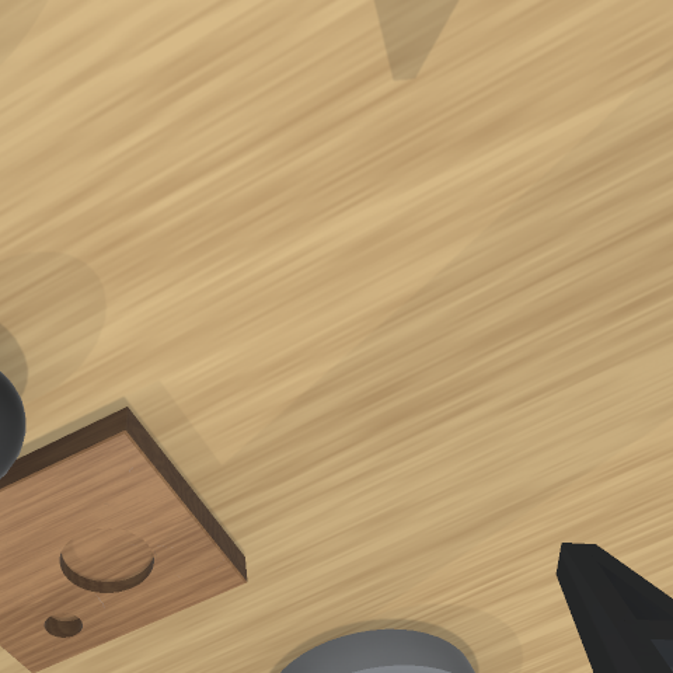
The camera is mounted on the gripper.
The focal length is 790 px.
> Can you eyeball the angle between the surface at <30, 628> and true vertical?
90°
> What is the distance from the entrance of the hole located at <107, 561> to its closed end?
0.004 m
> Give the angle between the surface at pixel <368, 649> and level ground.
86°
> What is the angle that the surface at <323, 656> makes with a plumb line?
6°
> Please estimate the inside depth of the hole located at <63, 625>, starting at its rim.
0.005 m
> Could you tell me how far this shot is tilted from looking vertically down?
34°
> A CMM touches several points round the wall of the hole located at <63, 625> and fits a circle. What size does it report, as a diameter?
0.010 m
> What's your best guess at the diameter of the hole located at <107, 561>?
0.024 m
